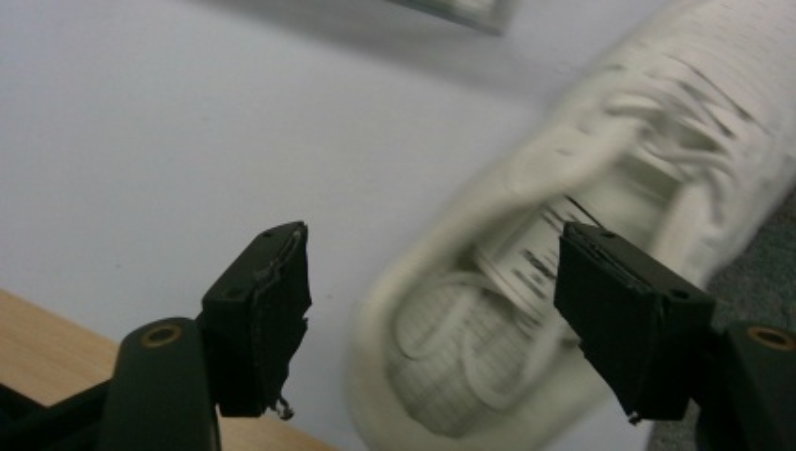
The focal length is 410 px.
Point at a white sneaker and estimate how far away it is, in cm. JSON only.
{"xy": [659, 158], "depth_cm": 14.8}
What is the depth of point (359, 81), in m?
0.25
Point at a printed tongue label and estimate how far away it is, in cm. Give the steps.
Location: (519, 252)
Edges: (501, 289), (580, 209)
Apparent size = √((580 − 501)² + (289 − 209)²) = 112 px
True size ≈ 4.4 cm
Distance = focal length × true size / apparent size = 410 × 4.4 / 112 = 16.1 cm
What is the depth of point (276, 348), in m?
0.08
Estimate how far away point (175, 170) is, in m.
0.25
